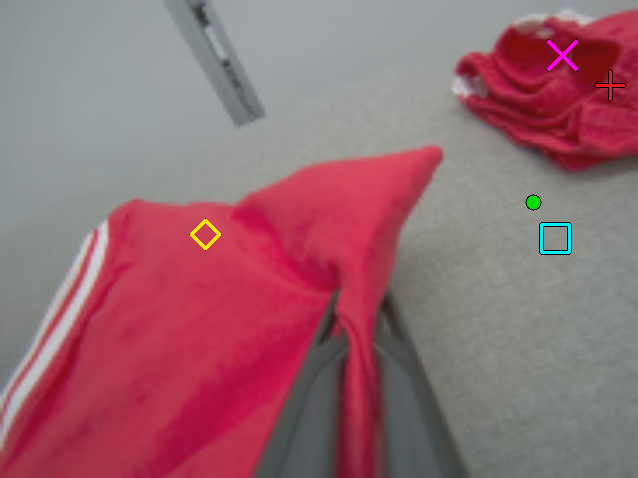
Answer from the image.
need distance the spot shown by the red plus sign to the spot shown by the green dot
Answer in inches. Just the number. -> 2.6
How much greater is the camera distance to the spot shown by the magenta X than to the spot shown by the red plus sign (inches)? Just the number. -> 1.8
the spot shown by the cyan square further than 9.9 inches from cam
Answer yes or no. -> No.
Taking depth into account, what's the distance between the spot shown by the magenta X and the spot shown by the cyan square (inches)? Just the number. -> 5.3
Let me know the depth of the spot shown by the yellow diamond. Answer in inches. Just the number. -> 7.0
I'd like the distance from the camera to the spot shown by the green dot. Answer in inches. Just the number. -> 6.2
